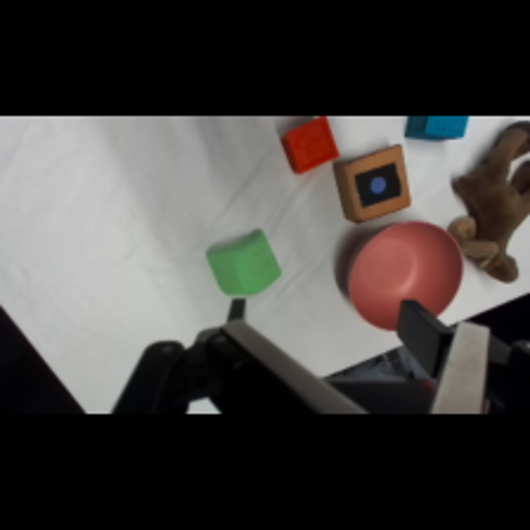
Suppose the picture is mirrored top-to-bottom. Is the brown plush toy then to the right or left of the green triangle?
Right

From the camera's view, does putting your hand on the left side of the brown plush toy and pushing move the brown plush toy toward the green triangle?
No

